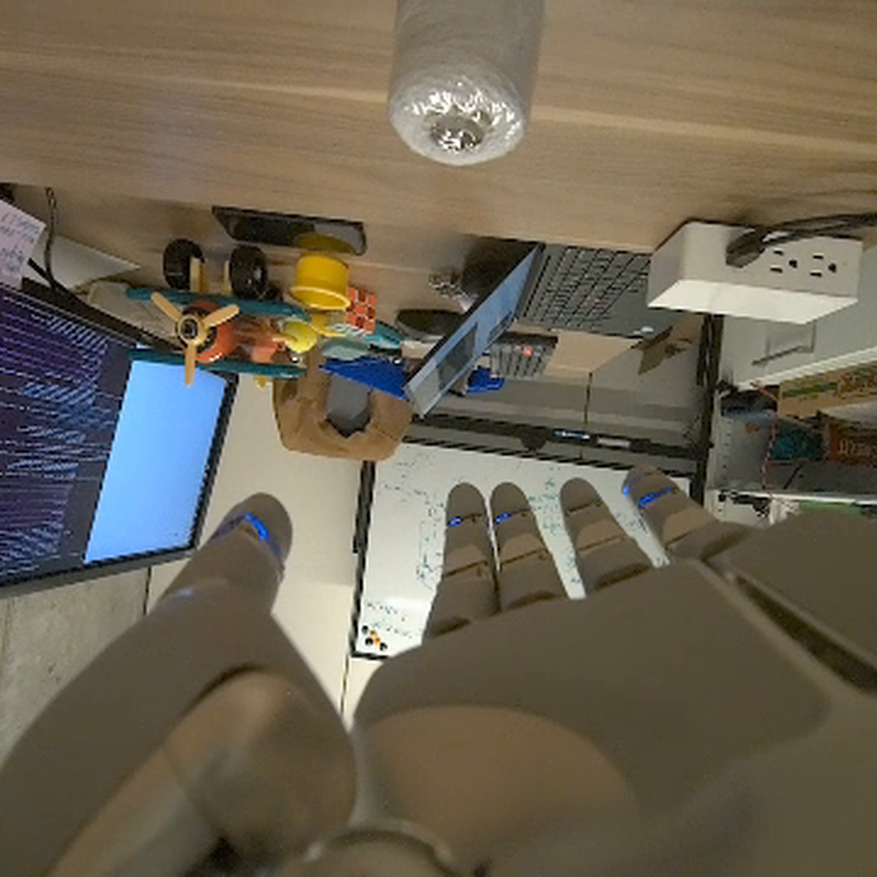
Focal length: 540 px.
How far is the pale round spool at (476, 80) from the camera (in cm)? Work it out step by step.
Real size ≈ 4.4 cm
Opposite edges: (393, 73), (531, 85)
Apparent size = √((531 − 393)² + (85 − 73)²) = 139 px
Distance from the camera = focal length × real size / apparent size = 540 × 4.4 / 139 = 17.1 cm
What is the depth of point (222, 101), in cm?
35.1
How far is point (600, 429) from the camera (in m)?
2.18
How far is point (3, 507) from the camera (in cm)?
66.6
